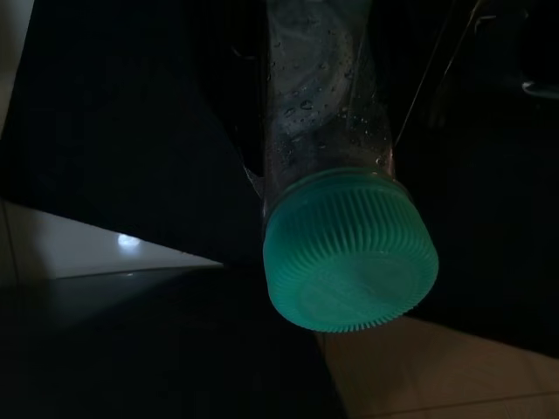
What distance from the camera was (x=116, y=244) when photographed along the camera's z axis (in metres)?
0.668

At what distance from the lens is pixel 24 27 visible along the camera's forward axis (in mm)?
539

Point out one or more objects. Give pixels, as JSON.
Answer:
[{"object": "green cap", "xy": [351, 262]}, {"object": "clear bottle", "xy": [327, 113]}]

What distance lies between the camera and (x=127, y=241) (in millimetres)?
670

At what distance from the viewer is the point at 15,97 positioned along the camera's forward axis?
0.569 m

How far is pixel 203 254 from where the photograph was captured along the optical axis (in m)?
0.689
